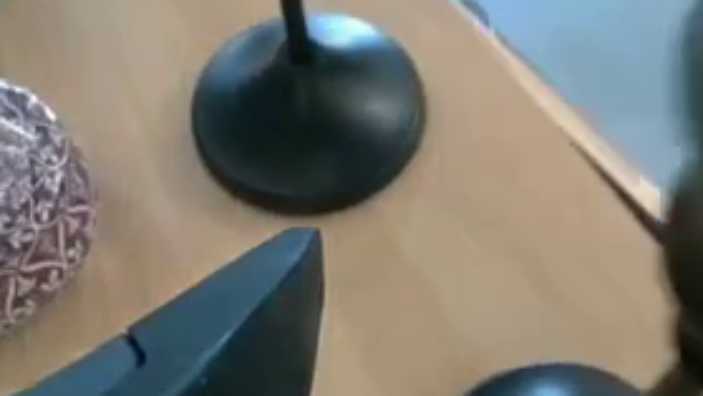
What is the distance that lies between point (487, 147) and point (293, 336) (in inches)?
6.20

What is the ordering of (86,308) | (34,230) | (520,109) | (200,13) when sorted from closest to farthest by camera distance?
(34,230)
(86,308)
(520,109)
(200,13)

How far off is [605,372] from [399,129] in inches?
3.45

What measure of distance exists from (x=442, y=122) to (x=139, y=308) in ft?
0.325

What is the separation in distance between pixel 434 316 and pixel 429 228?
0.084 feet

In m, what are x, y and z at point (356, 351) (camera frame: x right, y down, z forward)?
(0.002, 0.039, 0.214)

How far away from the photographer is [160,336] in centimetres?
7.7

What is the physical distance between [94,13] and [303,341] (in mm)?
205

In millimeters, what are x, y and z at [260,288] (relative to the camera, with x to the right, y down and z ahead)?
(-9, 9, 88)

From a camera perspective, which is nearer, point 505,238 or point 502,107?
point 505,238

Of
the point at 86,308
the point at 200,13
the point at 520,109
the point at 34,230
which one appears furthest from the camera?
the point at 200,13

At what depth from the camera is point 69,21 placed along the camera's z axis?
0.890 feet

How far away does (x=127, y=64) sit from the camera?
0.262 metres

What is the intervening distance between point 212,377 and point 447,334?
0.490ft

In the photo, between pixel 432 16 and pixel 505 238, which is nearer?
pixel 505 238

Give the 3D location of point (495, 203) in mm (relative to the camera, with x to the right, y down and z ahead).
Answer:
(42, 1, 232)

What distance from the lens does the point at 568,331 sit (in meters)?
0.213

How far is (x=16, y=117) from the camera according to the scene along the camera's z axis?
207mm

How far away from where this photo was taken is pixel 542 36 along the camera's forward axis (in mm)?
1562

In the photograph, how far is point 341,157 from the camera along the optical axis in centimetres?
23.2

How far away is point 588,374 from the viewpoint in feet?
0.656

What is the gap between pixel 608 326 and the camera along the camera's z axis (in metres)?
0.214

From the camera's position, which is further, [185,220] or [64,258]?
[185,220]
